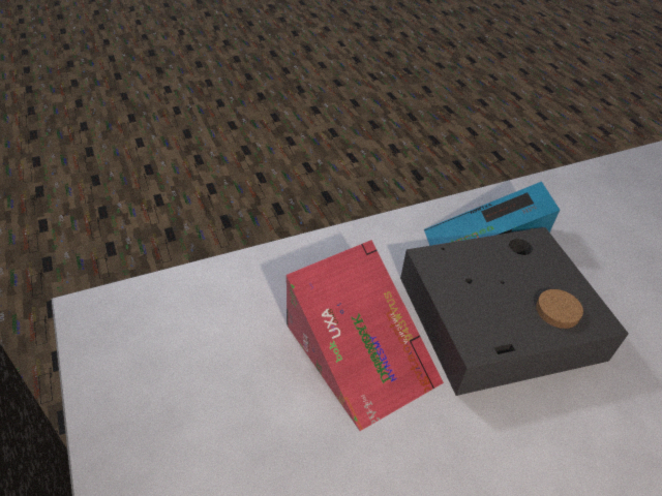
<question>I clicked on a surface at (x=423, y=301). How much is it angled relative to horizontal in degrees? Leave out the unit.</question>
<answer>90</answer>
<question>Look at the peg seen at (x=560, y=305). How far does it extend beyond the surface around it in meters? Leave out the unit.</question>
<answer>0.01</answer>
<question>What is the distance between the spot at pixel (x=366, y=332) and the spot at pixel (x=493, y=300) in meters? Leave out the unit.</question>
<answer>0.13</answer>
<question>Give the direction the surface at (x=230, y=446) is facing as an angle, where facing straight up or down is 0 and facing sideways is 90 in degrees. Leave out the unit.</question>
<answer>0</answer>
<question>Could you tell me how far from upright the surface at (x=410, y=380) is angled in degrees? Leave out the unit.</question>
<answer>60</answer>
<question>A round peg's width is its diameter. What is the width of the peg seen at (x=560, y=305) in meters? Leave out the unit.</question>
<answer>0.04</answer>
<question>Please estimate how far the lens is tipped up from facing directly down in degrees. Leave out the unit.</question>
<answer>45</answer>
